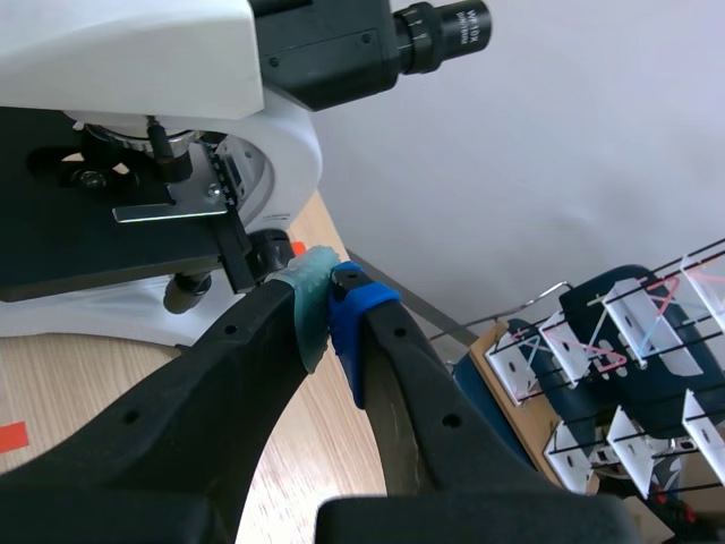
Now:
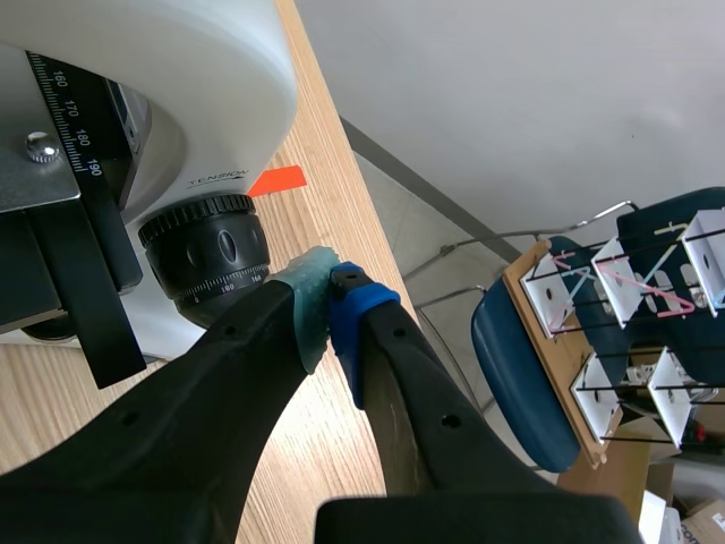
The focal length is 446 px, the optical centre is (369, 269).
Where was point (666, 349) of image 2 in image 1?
[620, 407]
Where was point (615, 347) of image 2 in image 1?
[580, 414]
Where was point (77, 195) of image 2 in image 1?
[225, 211]
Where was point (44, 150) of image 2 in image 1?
[215, 191]
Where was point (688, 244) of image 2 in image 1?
[608, 306]
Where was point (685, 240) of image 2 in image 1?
[606, 303]
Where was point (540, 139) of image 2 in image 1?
[488, 240]
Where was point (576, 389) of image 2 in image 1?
[548, 453]
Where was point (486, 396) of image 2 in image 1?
hidden
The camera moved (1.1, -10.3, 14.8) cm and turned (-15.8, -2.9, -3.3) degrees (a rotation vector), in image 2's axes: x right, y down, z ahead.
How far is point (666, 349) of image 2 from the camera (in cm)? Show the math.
Match in image 1: (620, 407)
Lens distortion: small
With the camera's turn undone = (620, 407) rotated by (15.8, 2.9, 3.3) degrees = (632, 296)
Disparity in y = 296 - 349 = -53 px
Pixels from centre = 296 - 269 = 27 px
Depth = (focal length × move down - pixels from centre × move ahead) / disparity = (446 × (-10.3) - 27 × 14.8) / (-53) = (-4593.8 - 399.6) / (-53) = -4993.4 / (-53) = 94.2 cm
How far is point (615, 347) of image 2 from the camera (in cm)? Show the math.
Match in image 1: (580, 414)
Lens distortion: small
With the camera's turn undone = (580, 414) rotated by (15.8, 2.9, 3.3) degrees = (591, 300)
Disparity in y = 300 - 347 = -47 px
Pixels from centre = 300 - 269 = 31 px
Depth = (focal length × move down - pixels from centre × move ahead) / disparity = (446 × (-10.3) - 31 × 14.8) / (-47) = (-4593.8 - 458.8) / (-47) = -5052.6 / (-47) = 107.5 cm
